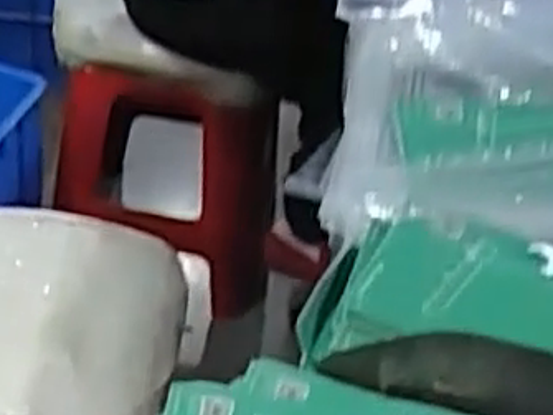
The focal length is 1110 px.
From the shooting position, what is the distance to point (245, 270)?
1.846 metres

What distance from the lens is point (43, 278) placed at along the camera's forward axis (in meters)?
1.196

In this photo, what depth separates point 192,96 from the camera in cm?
165.8

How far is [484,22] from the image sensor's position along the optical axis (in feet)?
3.618

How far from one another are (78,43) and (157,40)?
0.134 meters

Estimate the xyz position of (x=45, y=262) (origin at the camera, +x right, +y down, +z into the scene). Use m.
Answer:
(-0.256, 0.060, 1.213)

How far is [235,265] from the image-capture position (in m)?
1.842

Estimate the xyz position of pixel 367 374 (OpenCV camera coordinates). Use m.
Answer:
(0.057, 0.107, 0.720)

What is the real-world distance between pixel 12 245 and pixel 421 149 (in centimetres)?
51.5

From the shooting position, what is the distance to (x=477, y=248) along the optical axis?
0.825 metres

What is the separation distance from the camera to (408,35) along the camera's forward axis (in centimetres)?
113.7

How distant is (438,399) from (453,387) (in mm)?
13

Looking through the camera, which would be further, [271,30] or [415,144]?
[271,30]

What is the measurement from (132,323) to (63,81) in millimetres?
644

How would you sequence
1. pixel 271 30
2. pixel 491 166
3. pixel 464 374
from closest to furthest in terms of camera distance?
pixel 464 374 < pixel 491 166 < pixel 271 30

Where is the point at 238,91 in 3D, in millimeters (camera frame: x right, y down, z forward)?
(-58, -168, 1645)

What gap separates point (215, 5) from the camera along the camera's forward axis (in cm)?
149.4

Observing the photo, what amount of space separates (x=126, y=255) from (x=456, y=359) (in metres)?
0.616

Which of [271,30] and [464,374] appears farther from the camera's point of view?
[271,30]

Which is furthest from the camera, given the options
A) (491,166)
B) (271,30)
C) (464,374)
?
(271,30)

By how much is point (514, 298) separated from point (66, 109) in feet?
3.529

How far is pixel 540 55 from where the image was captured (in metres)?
1.078
